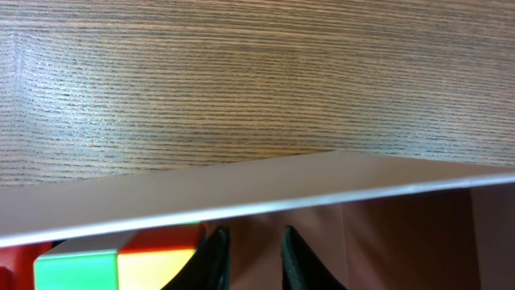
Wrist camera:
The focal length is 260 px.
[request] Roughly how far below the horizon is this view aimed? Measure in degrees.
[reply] 84
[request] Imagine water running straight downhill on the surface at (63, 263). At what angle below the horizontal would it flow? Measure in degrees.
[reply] 4
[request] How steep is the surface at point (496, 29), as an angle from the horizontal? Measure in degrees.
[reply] 0
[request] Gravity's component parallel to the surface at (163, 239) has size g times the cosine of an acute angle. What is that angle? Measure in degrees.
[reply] 7
